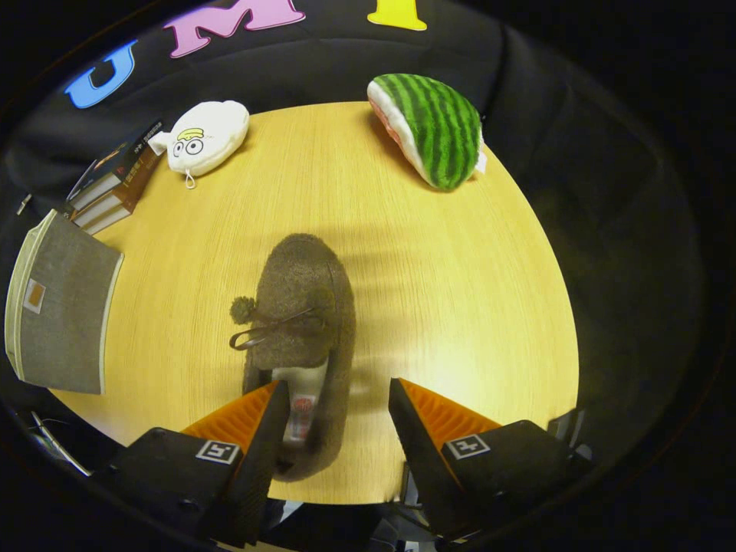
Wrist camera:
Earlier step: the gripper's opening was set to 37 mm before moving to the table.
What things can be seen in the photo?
Shoe, watermelon plush, white plush, books, grey fabric bin, table, colorful letters, gripper
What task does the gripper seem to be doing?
Probably picking up or placing a shoe
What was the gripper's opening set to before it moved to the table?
The gripper's opening was set to 37 mm.
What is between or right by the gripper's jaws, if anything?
The heel end of a brown shoe is by the left jaw; nothing is clearly gripped
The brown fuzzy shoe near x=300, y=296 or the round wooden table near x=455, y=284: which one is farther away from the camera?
the round wooden table
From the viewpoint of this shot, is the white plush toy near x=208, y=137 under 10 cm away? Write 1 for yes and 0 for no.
0
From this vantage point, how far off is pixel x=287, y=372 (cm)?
15.1 cm
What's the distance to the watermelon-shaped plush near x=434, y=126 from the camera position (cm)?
25.0 cm
